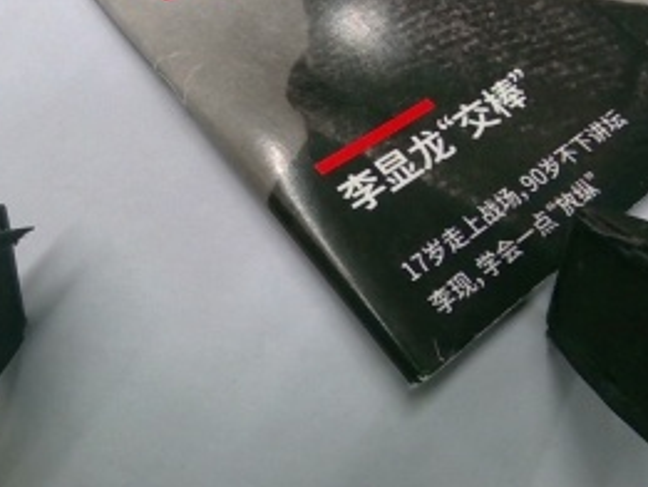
**Work out how far the spot at pixel [584, 120] is from the camera's viewpoint. Answer in a sentence.**
The spot at pixel [584, 120] sits about 5.2in away.

**Which of the spot at pixel [557, 31] and the spot at pixel [408, 319] is at the front, depth-wise? Answer in a sentence.**
The nearer one is the spot at pixel [408, 319].

**What's the depth of the spot at pixel [184, 204] in this frame? Tell me briefly.**
Close to 4.5in.

**Please report the distance between the lens and the spot at pixel [366, 142]. Tell me briefly.**
4.8in or so.

**Find out if the spot at pixel [199, 341] is farther than 2in from the camera
(yes/no)**
yes

**Tell me the distance from the viewpoint to the spot at pixel [465, 237]. Tell me briefly.**
Roughly 4.6in from the viewpoint.

**What distance is there between the spot at pixel [465, 237] and the spot at pixel [557, 31]? Tell me briefly.**
About 2.5in.

